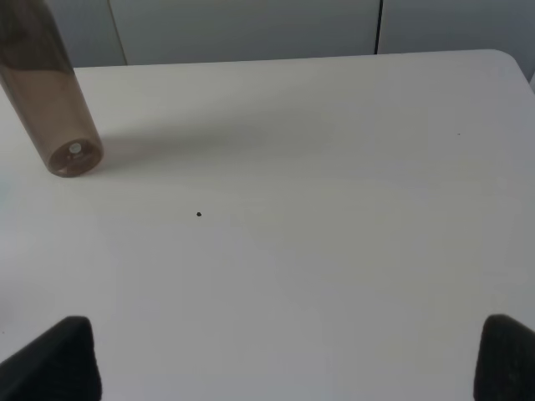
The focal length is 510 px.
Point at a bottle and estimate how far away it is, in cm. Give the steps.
Pixel: (52, 100)
Endpoints: (9, 99), (74, 74)
Size in the image = √((74 - 9)² + (99 - 74)²) = 70 px
Physical size ≈ 6.1 cm
Depth = focal length · physical size / size in the image = 510 · 6.1 / 70 = 44.4 cm
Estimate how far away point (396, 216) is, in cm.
47.9
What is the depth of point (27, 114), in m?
0.476
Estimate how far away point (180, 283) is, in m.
0.436
